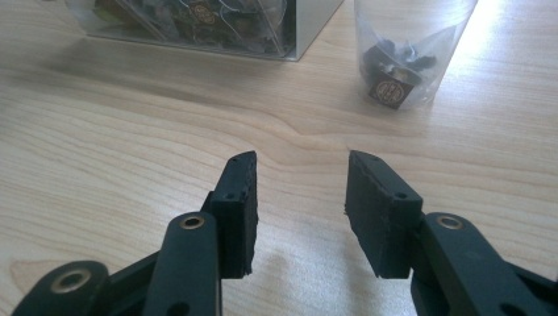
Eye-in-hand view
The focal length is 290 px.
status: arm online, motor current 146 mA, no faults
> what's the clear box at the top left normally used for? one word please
storage
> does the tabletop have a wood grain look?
yes, it does
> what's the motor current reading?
146 mA
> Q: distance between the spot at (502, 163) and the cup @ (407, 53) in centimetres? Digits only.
7.2
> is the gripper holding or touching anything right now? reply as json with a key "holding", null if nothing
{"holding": null}
